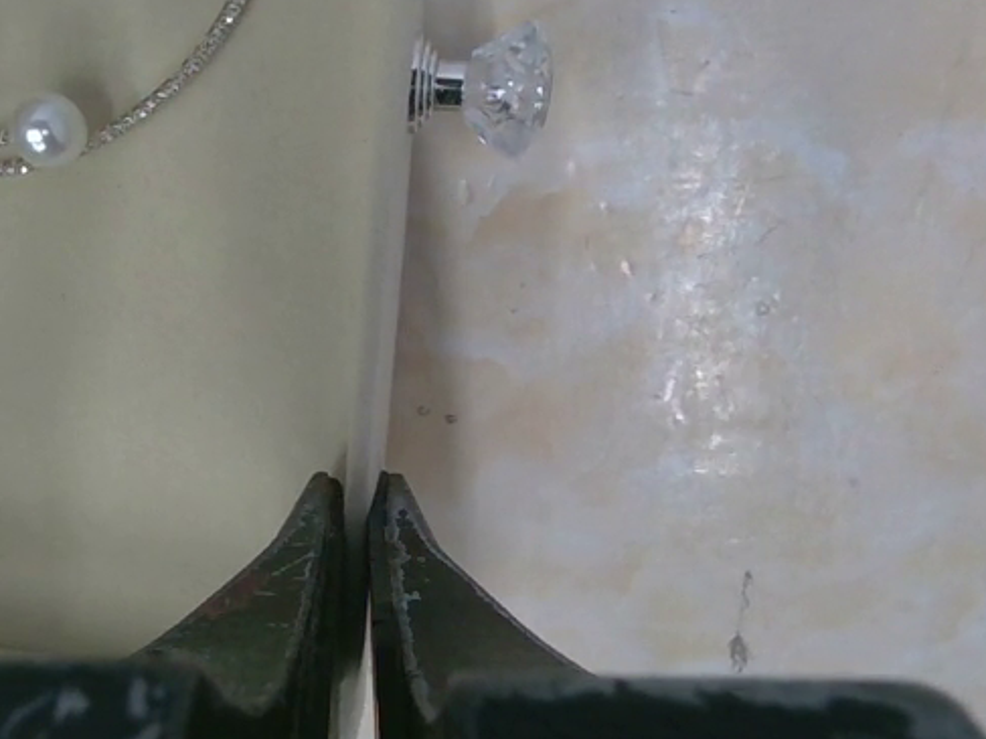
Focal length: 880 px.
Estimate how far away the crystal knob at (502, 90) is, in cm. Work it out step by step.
Actual size ≈ 2.3 cm
Edges: (412, 90), (551, 90)
Size in pixels = 551 - 412 = 139 px
Depth = focal length * actual size / size in pixels = 880 * 2.3 / 139 = 14.6 cm
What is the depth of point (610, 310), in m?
0.158
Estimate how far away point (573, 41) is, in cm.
14.6
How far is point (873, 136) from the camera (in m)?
0.145
